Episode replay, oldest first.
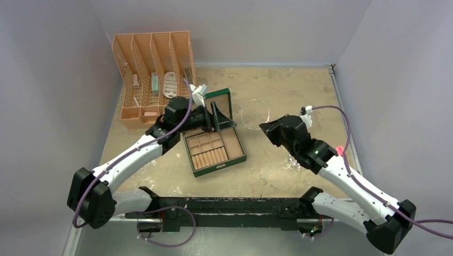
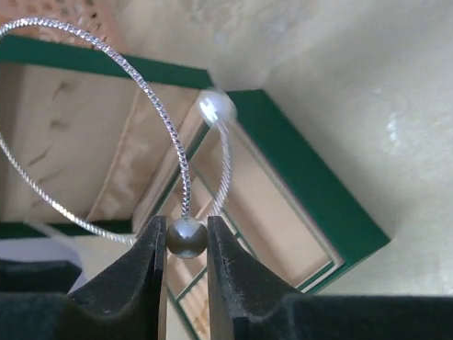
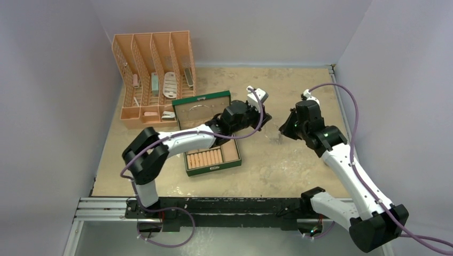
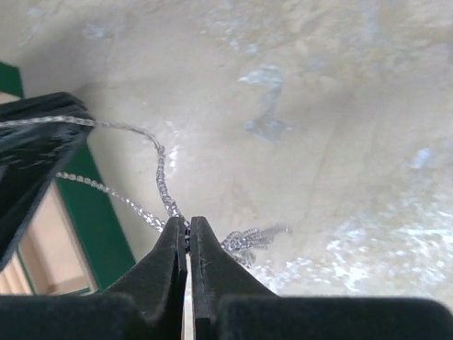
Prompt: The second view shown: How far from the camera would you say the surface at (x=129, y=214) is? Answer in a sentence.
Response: The surface at (x=129, y=214) appears at a camera distance of 0.463 meters.

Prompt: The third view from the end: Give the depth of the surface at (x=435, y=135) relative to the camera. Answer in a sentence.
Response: Relative to the camera, the surface at (x=435, y=135) sits at a depth of 0.278 meters.

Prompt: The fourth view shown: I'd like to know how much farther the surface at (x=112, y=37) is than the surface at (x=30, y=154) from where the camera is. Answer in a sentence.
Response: The depth offset of the surface at (x=112, y=37) relative to the surface at (x=30, y=154) is 0.204 meters.

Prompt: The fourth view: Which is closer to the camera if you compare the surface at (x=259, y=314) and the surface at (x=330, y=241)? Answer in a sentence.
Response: Of the surface at (x=330, y=241) and the surface at (x=259, y=314), the one nearer the lens is the surface at (x=259, y=314).

